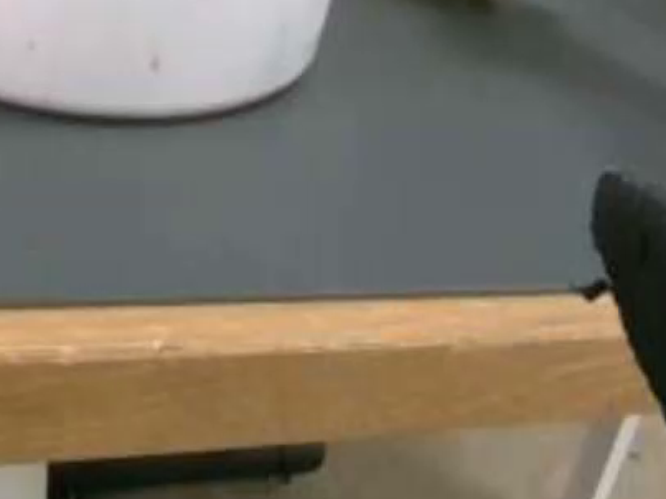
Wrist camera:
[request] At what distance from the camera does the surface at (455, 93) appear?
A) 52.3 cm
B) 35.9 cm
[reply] B
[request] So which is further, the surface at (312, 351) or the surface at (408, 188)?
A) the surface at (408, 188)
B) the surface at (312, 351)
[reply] A
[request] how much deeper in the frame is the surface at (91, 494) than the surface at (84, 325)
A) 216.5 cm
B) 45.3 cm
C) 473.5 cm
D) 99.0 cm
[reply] D
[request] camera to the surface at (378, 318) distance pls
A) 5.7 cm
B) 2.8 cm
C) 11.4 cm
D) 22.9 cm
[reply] D
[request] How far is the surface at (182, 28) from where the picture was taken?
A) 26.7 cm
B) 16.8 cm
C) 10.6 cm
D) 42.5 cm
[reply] A
